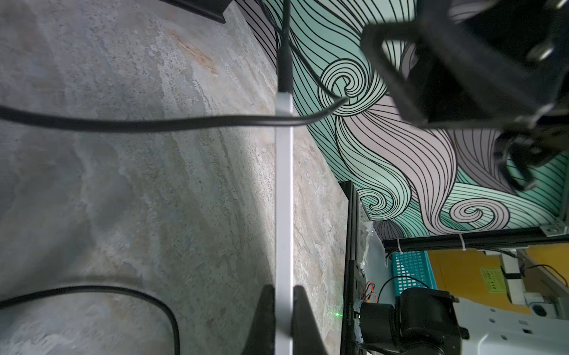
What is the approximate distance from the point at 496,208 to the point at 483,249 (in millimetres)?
129

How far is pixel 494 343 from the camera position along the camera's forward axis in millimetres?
242

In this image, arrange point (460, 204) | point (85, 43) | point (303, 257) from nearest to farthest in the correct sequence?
1. point (85, 43)
2. point (303, 257)
3. point (460, 204)

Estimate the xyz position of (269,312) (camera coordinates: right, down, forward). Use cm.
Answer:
(-0.4, 4.6, 7.4)

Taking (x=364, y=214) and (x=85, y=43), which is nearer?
(x=85, y=43)

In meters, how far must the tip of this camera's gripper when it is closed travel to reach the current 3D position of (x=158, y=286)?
0.096

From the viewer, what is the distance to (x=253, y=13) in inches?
14.46

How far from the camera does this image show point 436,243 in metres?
0.616

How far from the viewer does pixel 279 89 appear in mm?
76

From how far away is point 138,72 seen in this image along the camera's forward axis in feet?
0.534

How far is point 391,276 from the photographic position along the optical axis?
25.98 inches

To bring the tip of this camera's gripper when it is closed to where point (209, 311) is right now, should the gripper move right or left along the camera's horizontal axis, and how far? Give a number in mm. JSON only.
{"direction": "left", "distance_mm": 57}

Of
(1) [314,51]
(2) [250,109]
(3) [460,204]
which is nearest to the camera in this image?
(2) [250,109]

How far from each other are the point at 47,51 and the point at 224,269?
0.185 meters

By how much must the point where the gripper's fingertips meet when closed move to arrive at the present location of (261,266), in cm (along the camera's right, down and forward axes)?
(-2.1, 3.6, 12.1)

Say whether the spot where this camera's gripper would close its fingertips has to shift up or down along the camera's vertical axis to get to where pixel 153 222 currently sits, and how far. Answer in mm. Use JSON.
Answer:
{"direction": "up", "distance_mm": 22}

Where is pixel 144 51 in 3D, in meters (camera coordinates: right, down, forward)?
(-0.117, -0.104, 0.171)

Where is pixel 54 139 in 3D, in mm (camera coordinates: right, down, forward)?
(-132, -23, 116)

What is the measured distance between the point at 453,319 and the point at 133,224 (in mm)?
395

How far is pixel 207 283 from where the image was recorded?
0.165 metres

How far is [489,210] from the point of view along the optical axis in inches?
20.11

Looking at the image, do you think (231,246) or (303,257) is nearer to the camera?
(231,246)

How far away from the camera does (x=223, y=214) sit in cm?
19.2

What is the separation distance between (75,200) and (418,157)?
570mm

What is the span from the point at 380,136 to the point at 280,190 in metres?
0.462

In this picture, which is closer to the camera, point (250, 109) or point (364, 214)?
point (250, 109)

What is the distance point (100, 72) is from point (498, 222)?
82.5 centimetres
